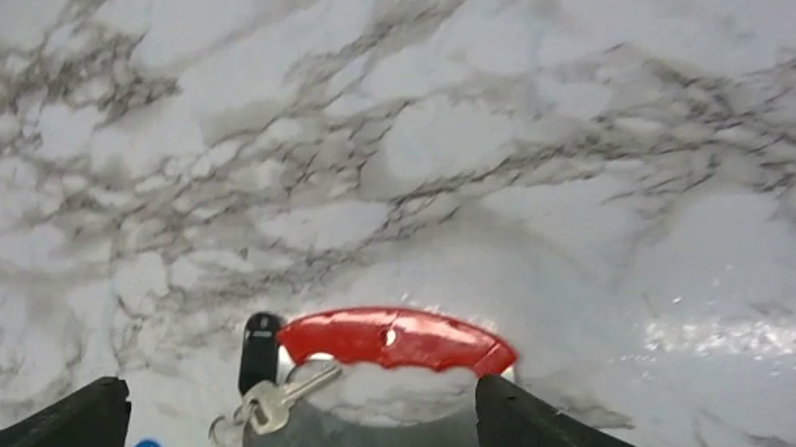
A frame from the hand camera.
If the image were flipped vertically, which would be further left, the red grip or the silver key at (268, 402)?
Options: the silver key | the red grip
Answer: the silver key
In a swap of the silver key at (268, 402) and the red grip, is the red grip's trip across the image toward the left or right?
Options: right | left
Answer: left
